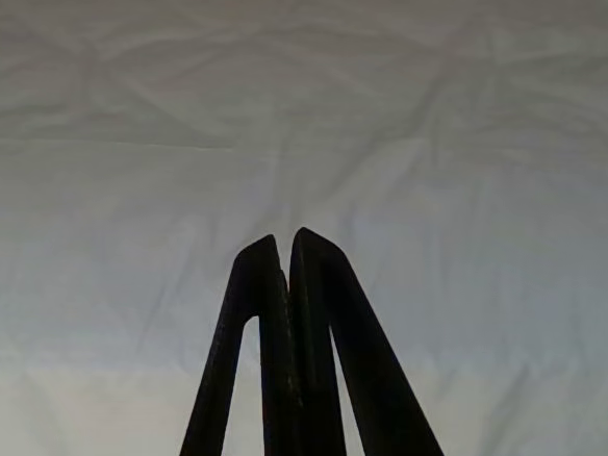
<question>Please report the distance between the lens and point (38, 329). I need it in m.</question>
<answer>roughly 0.338m</answer>
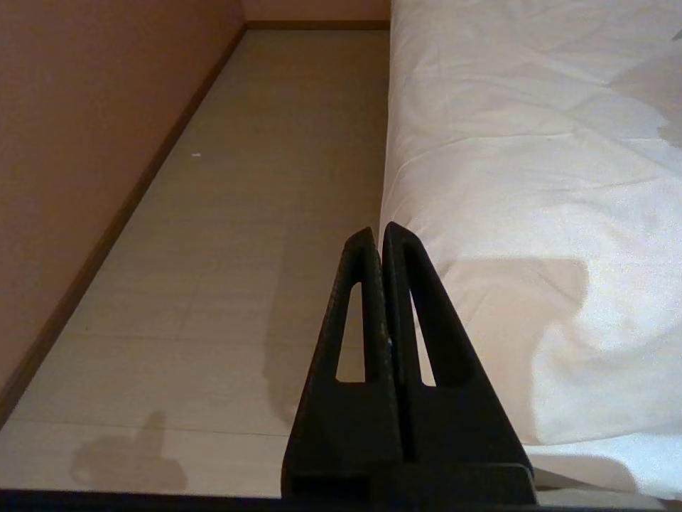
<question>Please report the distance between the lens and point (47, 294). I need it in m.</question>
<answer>roughly 1.022m</answer>
